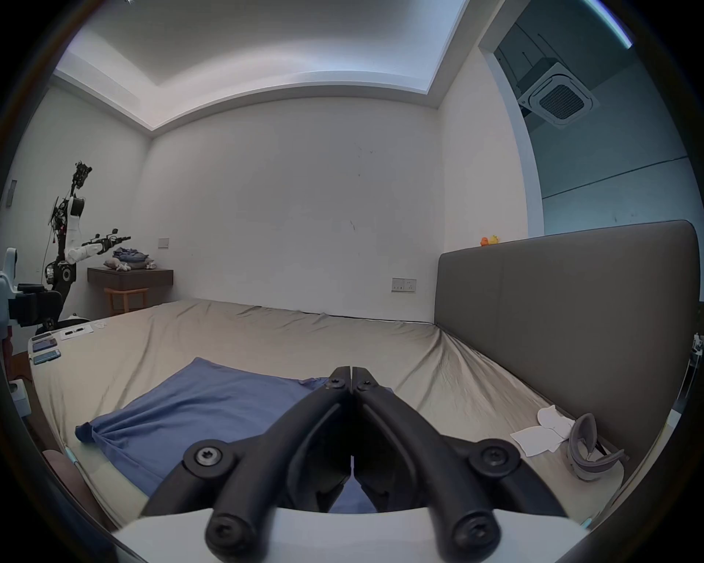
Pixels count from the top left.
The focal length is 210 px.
How far off is the spot at 286,265 from the spot at 470,165?
1) 4.6 ft
2) 2.1 ft
3) 3.1 ft

1

Camera distance of the spot at 361,235?
1) 4.7 ft
2) 9.3 ft

1

What's the depth of the spot at 470,165 in this frame?
1) 1.7 ft
2) 3.3 ft
3) 2.3 ft

2

I need to know which is nearer the camera, the spot at 286,265 or the spot at 494,391.
1) the spot at 494,391
2) the spot at 286,265

1

From the camera's point of view, which is nearer: the spot at 435,166 or the spot at 250,441?
1) the spot at 435,166
2) the spot at 250,441

2

